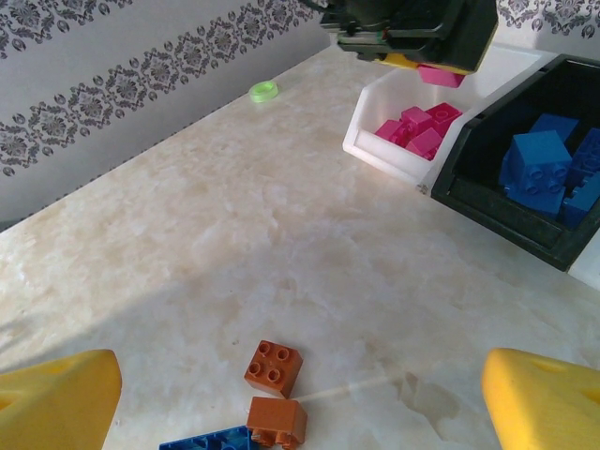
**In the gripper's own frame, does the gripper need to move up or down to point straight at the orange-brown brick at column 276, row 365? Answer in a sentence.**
In the gripper's frame, the vertical direction toward the orange-brown brick at column 276, row 365 is down.

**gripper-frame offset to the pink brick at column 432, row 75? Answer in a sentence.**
Using the gripper's own axes, the move from the fingertips to the pink brick at column 432, row 75 is 101 mm to the right, 56 mm up and 232 mm forward.

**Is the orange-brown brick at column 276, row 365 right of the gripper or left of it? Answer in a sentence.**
Relative to my fingers, the orange-brown brick at column 276, row 365 is on my left.

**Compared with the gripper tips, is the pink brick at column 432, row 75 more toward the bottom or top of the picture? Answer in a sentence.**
The pink brick at column 432, row 75 is nearer the top of the picture than the gripper tips.

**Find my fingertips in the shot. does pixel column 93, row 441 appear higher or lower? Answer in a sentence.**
In the shot, pixel column 93, row 441 appears lower than the fingertips.

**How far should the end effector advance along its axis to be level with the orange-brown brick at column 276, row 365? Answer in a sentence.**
The gripper's remaining advance to be level with the orange-brown brick at column 276, row 365 is 130 mm.

